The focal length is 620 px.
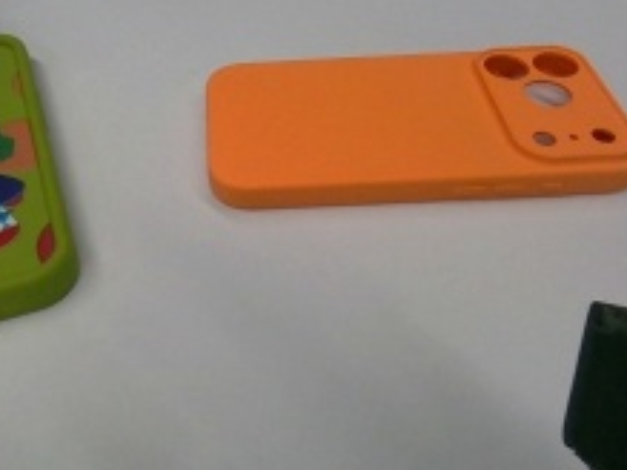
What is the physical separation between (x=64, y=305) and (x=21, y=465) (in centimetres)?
5.3

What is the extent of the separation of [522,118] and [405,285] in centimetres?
8.3

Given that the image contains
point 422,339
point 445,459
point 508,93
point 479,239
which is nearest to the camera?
point 445,459

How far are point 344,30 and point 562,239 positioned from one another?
0.14 m

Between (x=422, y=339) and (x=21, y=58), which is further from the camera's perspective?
(x=21, y=58)

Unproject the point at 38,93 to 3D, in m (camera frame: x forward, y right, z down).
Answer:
(0.262, -0.121, -0.063)

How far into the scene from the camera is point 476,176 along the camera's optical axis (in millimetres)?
224

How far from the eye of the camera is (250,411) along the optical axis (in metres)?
0.17

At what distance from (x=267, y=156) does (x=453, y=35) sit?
0.411 feet

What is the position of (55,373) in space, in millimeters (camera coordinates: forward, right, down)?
(172, -76, 41)

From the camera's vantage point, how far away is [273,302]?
0.20 meters

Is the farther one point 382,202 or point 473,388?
point 382,202

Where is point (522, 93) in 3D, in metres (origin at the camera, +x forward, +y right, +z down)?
(0.254, 0.076, -0.053)

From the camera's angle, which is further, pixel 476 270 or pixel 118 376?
pixel 476 270

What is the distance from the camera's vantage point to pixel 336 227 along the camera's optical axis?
21.8 centimetres

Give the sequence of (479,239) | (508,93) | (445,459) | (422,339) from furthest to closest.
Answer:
(508,93)
(479,239)
(422,339)
(445,459)

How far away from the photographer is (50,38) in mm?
292

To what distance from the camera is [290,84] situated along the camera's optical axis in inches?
9.98

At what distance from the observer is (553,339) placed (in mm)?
193

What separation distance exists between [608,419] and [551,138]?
16.8cm

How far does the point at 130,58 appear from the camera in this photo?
0.923 feet

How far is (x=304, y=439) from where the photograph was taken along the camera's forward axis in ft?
0.54
